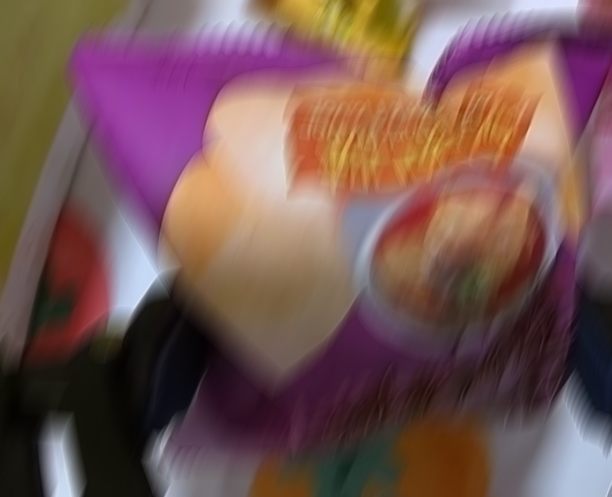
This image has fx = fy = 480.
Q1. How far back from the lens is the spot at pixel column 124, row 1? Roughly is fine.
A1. 164 millimeters.

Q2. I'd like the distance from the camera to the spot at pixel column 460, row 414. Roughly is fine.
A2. 98 millimeters.

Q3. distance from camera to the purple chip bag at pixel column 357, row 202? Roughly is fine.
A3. 77 millimeters.

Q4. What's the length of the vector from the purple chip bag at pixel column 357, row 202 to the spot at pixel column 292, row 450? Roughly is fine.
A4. 58 millimeters.

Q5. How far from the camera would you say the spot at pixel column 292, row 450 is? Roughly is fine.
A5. 98 millimeters.

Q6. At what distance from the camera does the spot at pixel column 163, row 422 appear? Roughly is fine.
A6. 83 millimeters.

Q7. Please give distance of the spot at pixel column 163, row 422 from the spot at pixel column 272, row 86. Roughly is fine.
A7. 67 millimeters.

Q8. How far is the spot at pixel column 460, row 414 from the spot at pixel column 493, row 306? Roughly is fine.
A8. 31 millimeters.

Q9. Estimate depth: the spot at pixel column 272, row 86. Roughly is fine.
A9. 86 millimeters.

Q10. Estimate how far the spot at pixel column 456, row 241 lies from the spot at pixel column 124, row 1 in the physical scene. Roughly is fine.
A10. 163 millimeters.

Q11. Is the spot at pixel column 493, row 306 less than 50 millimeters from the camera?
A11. Nope.

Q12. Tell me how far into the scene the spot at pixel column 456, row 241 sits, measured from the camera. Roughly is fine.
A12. 77 millimeters.

